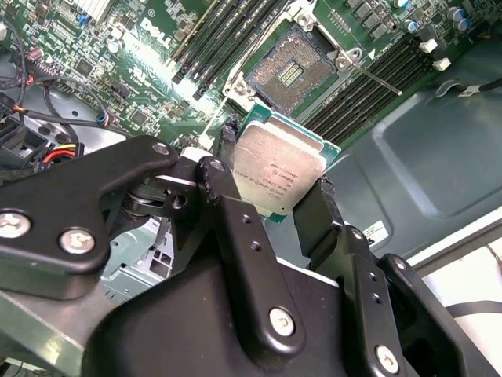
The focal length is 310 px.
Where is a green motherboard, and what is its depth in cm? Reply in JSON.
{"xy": [176, 68], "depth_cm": 25.8}
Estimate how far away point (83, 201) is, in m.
0.070
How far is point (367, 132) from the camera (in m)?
0.290
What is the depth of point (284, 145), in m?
0.139
